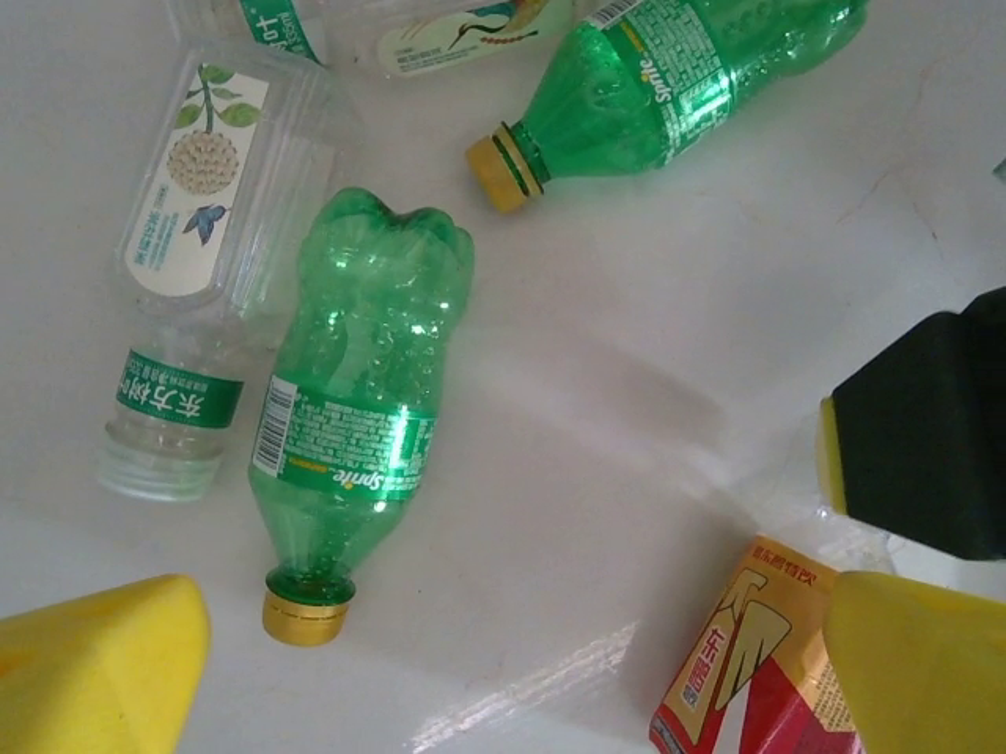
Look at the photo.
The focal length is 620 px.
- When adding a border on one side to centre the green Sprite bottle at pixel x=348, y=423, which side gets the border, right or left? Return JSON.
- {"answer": "left"}
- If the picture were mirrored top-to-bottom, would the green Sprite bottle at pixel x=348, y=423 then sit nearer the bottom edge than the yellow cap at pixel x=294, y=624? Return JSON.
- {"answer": "yes"}
